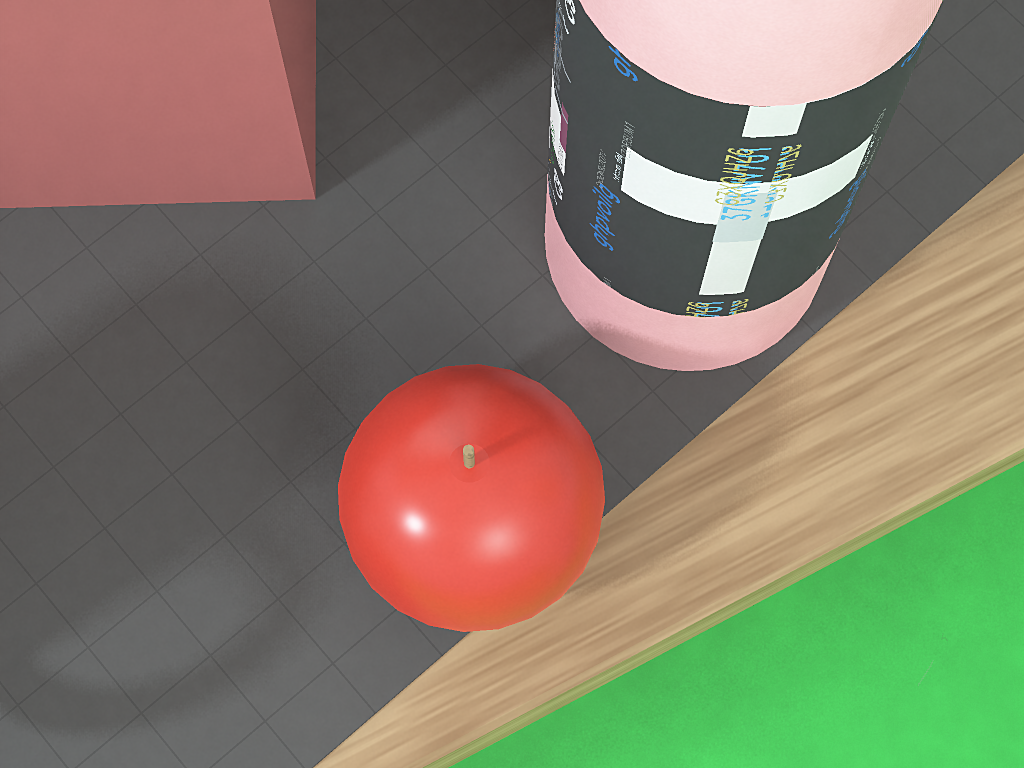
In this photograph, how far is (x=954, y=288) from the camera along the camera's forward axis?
0.494 meters

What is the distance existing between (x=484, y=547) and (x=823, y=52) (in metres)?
0.144

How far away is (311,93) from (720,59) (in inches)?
7.61

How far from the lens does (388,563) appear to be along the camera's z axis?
0.421 meters

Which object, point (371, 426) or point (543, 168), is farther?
point (543, 168)

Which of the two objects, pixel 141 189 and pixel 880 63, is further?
pixel 141 189

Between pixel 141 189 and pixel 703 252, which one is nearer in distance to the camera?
pixel 703 252

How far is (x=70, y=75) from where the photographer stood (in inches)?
16.93

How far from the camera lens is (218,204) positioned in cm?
49.9

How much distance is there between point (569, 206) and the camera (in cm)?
43.3

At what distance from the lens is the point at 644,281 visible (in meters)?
0.433

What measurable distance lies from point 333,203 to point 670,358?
0.102 meters

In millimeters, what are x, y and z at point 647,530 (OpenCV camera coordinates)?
(35, 38, 472)

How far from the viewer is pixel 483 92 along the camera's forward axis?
510 millimetres

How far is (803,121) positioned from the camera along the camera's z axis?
350 mm

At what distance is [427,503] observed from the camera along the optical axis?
41.3 cm

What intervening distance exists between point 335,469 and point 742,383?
109 mm

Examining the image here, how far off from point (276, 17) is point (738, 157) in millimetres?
118

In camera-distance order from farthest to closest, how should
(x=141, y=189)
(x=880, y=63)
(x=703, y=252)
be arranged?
1. (x=141, y=189)
2. (x=703, y=252)
3. (x=880, y=63)

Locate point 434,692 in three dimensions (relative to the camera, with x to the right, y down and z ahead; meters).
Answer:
(-0.019, 0.077, 0.458)

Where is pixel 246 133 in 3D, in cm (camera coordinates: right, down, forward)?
(-6.7, -6.3, 46.1)

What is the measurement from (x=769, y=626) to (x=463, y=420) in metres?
0.692

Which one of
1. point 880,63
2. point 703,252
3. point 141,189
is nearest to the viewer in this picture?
point 880,63
